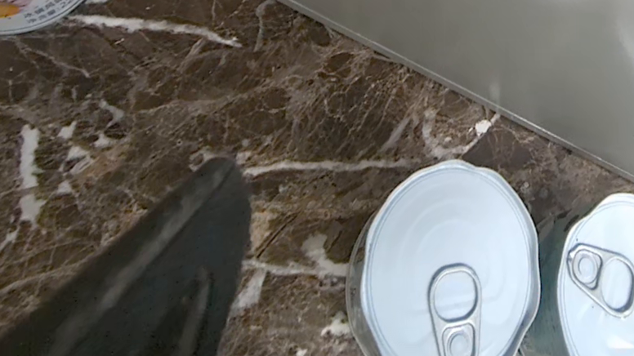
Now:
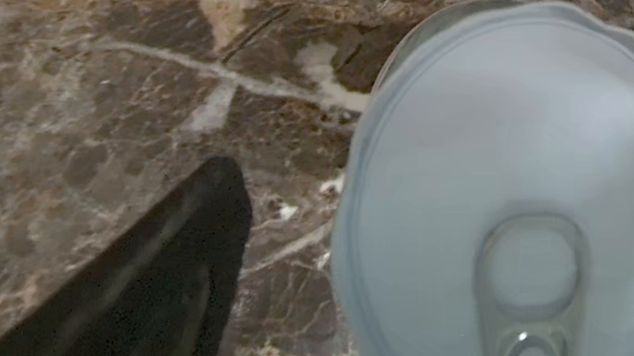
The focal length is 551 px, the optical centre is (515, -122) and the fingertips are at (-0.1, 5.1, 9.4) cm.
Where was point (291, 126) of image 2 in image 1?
[301, 293]
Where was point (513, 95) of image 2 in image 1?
[437, 210]
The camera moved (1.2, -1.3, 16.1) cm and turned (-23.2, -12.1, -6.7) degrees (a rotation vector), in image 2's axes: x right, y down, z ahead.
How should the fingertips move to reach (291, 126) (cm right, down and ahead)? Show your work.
Match in image 1: (301, 293)
Lens distortion: small, but non-square pixels can throw off triangulation
Estimated depth ≈ 15.4 cm
Right of the camera ≈ -6.3 cm
Down from the camera ≈ 6.5 cm
Offset = (right, down, depth) - fingertips = (-6.3, 6.5, 15.4) - (-0.1, 5.1, 9.4) = (-6.2, 1.4, 6.0) cm
Would closing now pinch that exact spot? no
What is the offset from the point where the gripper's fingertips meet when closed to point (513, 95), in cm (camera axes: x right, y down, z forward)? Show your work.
Match in image 1: (437, 210)
Lens distortion: small, but non-square pixels can throw off triangulation
Estimated depth ≈ 10.8 cm
Right of the camera ≈ 0.0 cm
Down from the camera ≈ 4.0 cm
Offset = (right, down, depth) - fingertips = (0.0, 4.0, 10.8) - (-0.1, 5.1, 9.4) = (0.1, -1.1, 1.4) cm
Would closing now pinch that exact spot? no
